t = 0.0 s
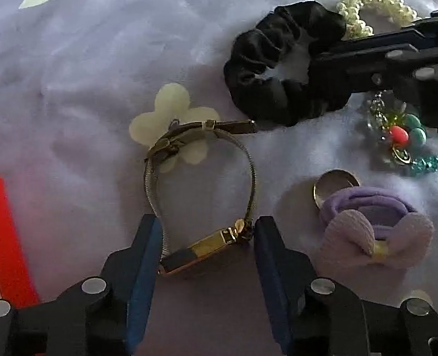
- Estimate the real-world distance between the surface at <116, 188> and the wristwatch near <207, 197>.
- Around 4.2 cm
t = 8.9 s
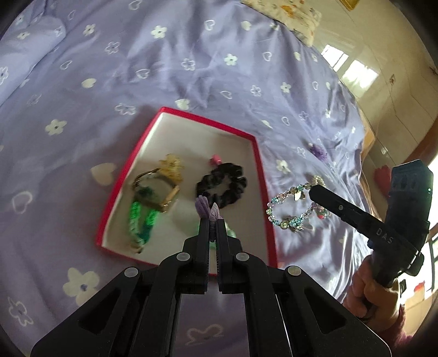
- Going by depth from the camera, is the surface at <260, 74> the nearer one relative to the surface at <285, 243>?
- No
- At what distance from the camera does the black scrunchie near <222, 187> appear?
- Around 25.4 cm
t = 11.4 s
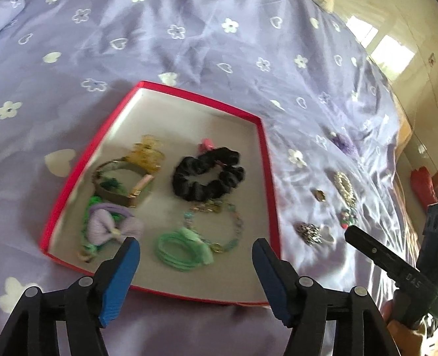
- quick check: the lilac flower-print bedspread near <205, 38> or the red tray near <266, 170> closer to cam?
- The red tray
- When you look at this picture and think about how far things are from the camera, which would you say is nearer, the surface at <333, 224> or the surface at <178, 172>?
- The surface at <178, 172>
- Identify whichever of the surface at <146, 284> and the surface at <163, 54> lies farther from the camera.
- The surface at <163, 54>
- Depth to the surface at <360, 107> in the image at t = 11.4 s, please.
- Around 59.0 cm
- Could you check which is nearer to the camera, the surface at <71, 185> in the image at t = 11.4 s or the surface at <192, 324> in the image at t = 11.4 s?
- The surface at <192, 324> in the image at t = 11.4 s
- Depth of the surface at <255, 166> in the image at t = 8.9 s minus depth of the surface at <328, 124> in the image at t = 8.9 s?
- Around -28.5 cm
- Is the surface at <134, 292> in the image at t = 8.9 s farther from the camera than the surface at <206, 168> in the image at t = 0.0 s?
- No
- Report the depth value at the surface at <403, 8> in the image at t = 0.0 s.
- Around 16.1 cm
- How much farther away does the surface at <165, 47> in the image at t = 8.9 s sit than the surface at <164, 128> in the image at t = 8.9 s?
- Around 4.7 cm
